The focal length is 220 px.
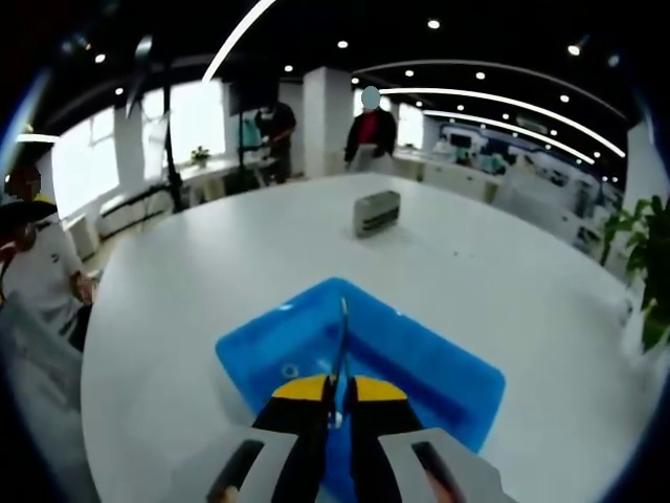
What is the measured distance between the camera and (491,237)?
1.416ft

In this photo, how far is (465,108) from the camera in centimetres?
373.1

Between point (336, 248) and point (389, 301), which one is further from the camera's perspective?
point (336, 248)

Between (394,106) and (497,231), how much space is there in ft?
19.65

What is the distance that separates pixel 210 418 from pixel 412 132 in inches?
259.95

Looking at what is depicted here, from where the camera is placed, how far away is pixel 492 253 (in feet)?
1.20

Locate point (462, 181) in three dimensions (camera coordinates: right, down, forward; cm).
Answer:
(137.0, -93.6, 204.4)

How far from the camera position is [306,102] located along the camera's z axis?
320.6cm

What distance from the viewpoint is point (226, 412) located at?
134 millimetres

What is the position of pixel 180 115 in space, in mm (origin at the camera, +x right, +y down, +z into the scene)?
(-2578, -2477, 2306)

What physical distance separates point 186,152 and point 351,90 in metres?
3.11

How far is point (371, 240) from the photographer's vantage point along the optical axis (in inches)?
15.40

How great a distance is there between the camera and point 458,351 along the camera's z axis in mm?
130

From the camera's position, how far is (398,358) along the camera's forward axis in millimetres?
167

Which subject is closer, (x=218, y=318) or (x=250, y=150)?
(x=218, y=318)

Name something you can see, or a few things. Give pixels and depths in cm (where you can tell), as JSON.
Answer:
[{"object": "tweezers", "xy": [342, 330]}, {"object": "blue container", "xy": [445, 369], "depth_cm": 13.7}]

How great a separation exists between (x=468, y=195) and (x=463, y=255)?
2.21m

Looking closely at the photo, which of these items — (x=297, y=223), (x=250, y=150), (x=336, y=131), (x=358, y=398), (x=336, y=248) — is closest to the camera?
(x=358, y=398)
